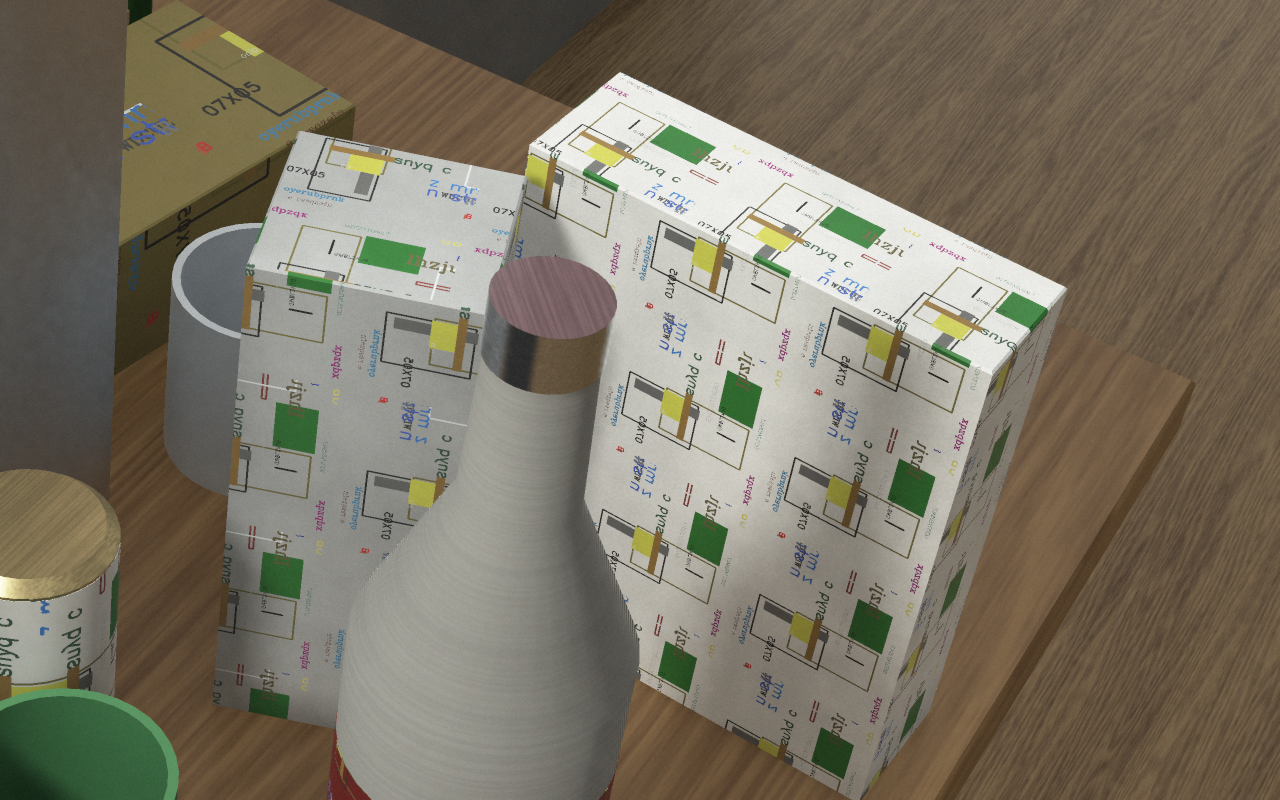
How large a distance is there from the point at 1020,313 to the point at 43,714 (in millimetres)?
312

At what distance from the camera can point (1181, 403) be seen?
1.135m

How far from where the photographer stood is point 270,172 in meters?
1.065

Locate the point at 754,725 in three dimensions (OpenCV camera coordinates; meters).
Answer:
(0.039, 0.111, 0.951)

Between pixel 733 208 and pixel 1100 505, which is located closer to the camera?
pixel 733 208

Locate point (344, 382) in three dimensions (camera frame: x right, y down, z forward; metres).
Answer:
(-0.088, -0.005, 0.833)

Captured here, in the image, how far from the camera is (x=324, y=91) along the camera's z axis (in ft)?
3.591

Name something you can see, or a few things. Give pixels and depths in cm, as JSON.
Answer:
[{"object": "box", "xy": [347, 398], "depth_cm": 83.7}]

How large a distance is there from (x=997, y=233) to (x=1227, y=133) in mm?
352

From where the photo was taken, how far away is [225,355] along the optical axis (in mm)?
966

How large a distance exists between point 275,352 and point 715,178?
0.148 metres

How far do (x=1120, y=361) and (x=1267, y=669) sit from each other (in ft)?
4.117

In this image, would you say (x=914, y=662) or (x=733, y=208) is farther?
(x=914, y=662)

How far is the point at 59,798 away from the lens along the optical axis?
2.726 ft

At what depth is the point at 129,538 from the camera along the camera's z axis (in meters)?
0.985

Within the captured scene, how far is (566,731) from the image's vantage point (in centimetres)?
69.5

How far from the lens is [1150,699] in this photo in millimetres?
2287
